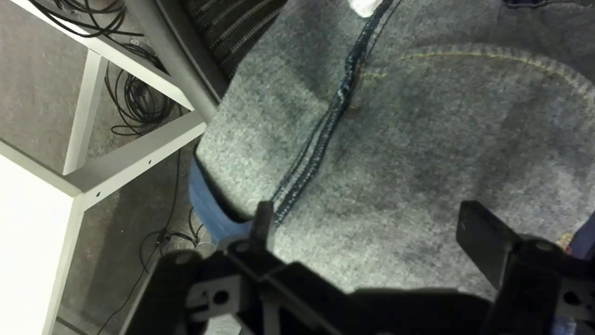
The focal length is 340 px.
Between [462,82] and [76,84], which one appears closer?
[462,82]

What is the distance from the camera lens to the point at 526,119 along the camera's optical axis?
0.560 ft

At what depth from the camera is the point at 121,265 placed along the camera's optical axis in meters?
1.75

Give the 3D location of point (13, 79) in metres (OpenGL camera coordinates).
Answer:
(-1.204, 0.377, -1.437)

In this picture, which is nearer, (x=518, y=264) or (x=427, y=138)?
(x=518, y=264)

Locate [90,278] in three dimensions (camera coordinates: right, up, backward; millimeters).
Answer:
(-1129, -592, -1845)

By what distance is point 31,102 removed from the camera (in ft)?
4.80

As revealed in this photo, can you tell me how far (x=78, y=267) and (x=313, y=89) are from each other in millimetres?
2096

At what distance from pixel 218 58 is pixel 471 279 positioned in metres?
0.18

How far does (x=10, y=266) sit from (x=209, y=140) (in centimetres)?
67.2

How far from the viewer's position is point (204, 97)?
0.20 metres

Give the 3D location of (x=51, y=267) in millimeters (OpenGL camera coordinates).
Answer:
(-430, -171, -594)

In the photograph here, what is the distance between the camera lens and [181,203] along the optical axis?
1.51 m

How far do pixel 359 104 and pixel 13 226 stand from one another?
2.136ft

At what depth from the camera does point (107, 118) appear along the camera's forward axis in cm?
139.7

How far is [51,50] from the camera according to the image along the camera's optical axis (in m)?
1.34

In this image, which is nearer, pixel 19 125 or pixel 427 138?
pixel 427 138

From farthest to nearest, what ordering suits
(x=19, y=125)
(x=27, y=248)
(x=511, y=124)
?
(x=19, y=125) → (x=27, y=248) → (x=511, y=124)

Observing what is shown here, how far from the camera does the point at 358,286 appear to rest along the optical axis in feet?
0.58

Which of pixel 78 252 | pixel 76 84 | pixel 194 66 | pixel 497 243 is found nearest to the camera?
pixel 497 243

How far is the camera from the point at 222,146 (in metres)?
0.19

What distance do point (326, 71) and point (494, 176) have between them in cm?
11.4

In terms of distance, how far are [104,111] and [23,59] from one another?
0.39m
